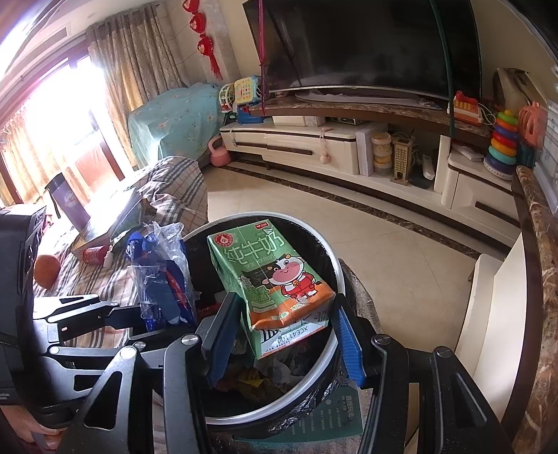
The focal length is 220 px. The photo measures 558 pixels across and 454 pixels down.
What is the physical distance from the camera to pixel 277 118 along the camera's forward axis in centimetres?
115.1

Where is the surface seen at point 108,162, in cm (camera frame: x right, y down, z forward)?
(-201.9, -80.2, 193.9)

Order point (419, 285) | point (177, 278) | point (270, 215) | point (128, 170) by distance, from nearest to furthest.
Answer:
1. point (177, 278)
2. point (270, 215)
3. point (419, 285)
4. point (128, 170)

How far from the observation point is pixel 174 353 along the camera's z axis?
6.3 centimetres

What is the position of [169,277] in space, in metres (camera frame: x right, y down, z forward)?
(-0.082, 0.036, 0.147)

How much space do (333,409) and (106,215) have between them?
581mm

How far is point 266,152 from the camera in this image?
1342 mm

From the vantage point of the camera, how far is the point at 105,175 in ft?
6.905

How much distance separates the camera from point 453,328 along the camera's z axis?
17.75 inches

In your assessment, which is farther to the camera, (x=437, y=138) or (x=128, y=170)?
(x=128, y=170)

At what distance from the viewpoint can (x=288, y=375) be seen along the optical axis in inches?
6.73

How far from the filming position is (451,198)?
2.115 ft

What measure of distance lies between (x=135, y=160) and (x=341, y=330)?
2.572 metres

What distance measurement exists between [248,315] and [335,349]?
0.057 metres

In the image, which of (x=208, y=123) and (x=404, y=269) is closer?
(x=404, y=269)

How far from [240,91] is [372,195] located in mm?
1143

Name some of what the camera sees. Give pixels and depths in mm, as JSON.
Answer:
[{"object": "wrapper", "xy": [162, 278], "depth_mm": 143}, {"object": "green milk carton", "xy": [269, 278], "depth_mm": 116}, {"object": "TV cabinet", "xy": [315, 145], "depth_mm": 1028}]

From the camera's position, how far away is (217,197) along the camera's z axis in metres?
1.364
